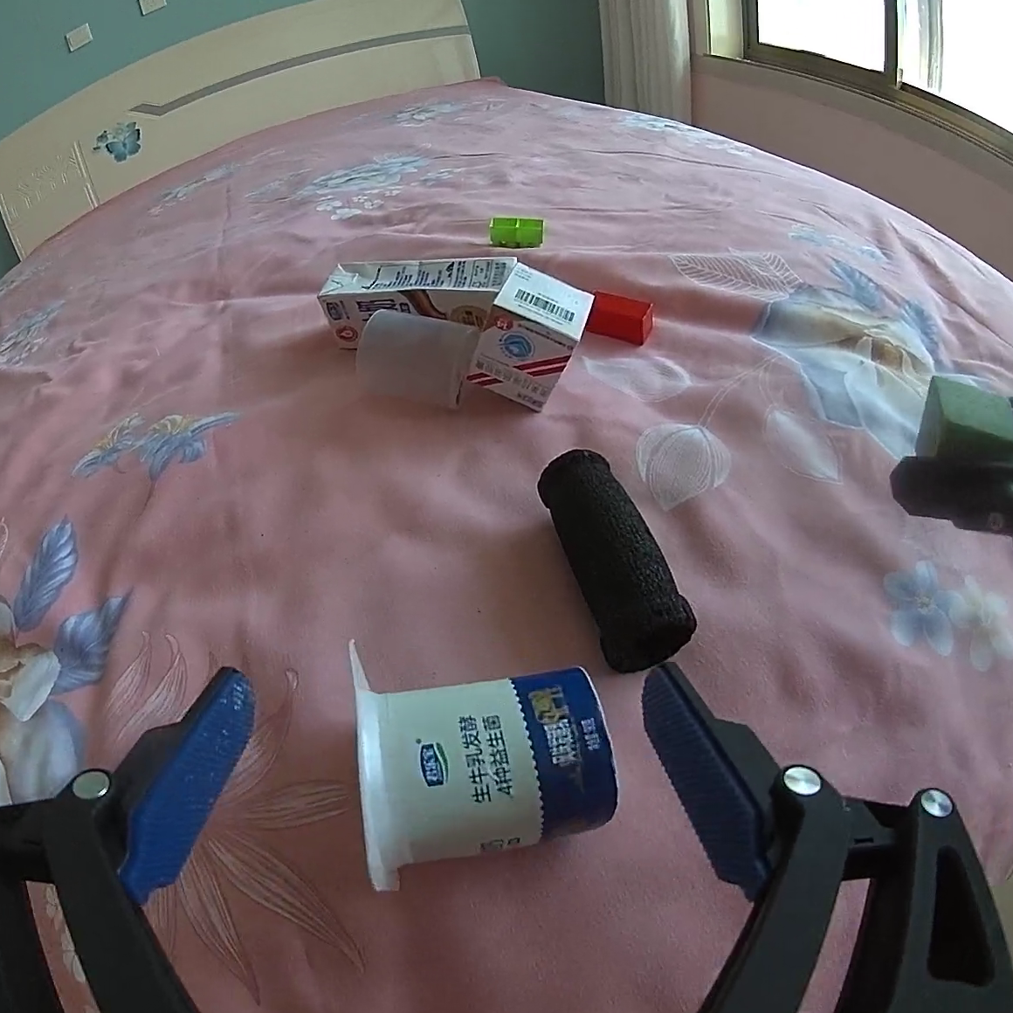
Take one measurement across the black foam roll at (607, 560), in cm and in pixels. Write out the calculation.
Real size ≈ 3.2 cm
Edge pixels: (573, 574), (656, 541)
Apparent size = sqrt((656 - 573)^2 + (574 - 541)^2) = 89 px
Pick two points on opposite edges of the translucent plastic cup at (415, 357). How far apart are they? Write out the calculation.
Real size ≈ 4.6 cm
Edge pixels: (408, 400), (423, 317)
Apparent size = sqrt((423 - 408)^2 + (400 - 317)^2) = 84 px
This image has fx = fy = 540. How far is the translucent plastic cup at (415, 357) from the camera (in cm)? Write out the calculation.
Depth = focal length * real size / apparent size = 540 * 4.6 / 84 = 29.6 cm
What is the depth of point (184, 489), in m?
0.27
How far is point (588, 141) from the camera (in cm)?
65.4
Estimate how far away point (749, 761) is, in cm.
7.4
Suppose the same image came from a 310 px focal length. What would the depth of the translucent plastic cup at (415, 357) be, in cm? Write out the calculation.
Depth = focal length * real size / apparent size = 310 * 4.6 / 84 = 17.0 cm
